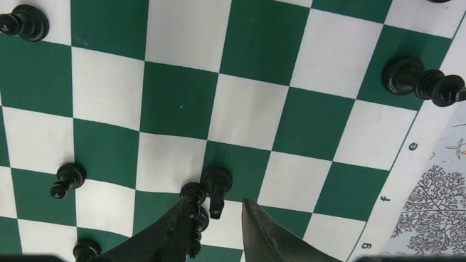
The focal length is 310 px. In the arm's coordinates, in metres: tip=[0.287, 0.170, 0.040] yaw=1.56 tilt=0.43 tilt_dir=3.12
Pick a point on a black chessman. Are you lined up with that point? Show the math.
Black chessman: pixel (435, 86)
Going straight down, the gripper lands at: (216, 179)
Offset right in the picture ≈ 0.090 m
Offset up in the picture ≈ 0.056 m
Picture right, in the arm's axes = (cos(yaw), sin(yaw)) = (cos(1.56), sin(1.56)) = (0.011, 1.000)
Picture up, in the arm's axes = (-sin(yaw), cos(yaw)) = (-1.000, 0.011)
Move = offset right × picture right + offset up × picture up = 0.090 × (0.011, 1.000) + 0.056 × (-1.000, 0.011) = (-0.055, 0.091) m
New position = tip + move = (0.287, 0.170) + (-0.055, 0.091) = (0.232, 0.261) m
Length of the move = √((-0.055)² + 0.091²) = 0.106 m
Lined up (within 0.02 m)? 0.106 ≥ 0.02, so no
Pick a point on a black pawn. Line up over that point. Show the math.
Black pawn: pixel (25, 23)
Going straight down, the gripper lands at: (216, 179)
Offset right in the picture ≈ -0.083 m
Offset up in the picture ≈ 0.080 m
Picture right, in the arm's axes = (cos(yaw), sin(yaw)) = (cos(1.56), sin(1.56)) = (0.011, 1.000)
Picture up, in the arm's axes = (-sin(yaw), cos(yaw)) = (-1.000, 0.011)
Move = offset right × picture right + offset up × picture up = -0.083 × (0.011, 1.000) + 0.080 × (-1.000, 0.011) = (-0.081, -0.082) m
New position = tip + move = (0.287, 0.170) + (-0.081, -0.082) = (0.206, 0.088) m
Length of the move = √((-0.081)² + (-0.082)²) = 0.115 m
Already lined up (within 0.02 m)? 0.115 ≥ 0.02, so no
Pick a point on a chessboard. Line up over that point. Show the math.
Chessboard: pixel (171, 85)
Going straight down, the gripper lands at: (216, 179)
Offset right in the picture ≈ -0.023 m
Offset up in the picture ≈ 0.051 m
Picture right, in the arm's axes = (cos(yaw), sin(yaw)) = (cos(1.56), sin(1.56)) = (0.011, 1.000)
Picture up, in the arm's axes = (-sin(yaw), cos(yaw)) = (-1.000, 0.011)
Move = offset right × picture right + offset up × picture up = -0.023 × (0.011, 1.000) + 0.051 × (-1.000, 0.011) = (-0.051, -0.022) m
New position = tip + move = (0.287, 0.170) + (-0.051, -0.022) = (0.236, 0.148) m
Length of the move = √((-0.051)² + (-0.022)²) = 0.056 m
Already lined up (within 0.02 m)? 0.056 ≥ 0.02, so no
